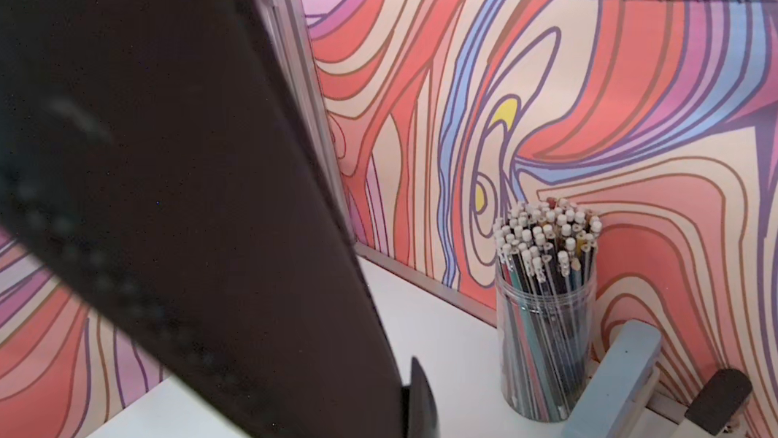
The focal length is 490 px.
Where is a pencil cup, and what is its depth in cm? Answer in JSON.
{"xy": [546, 322], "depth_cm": 41.2}
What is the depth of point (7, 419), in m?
0.54
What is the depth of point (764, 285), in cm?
39.0
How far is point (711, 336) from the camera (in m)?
0.44
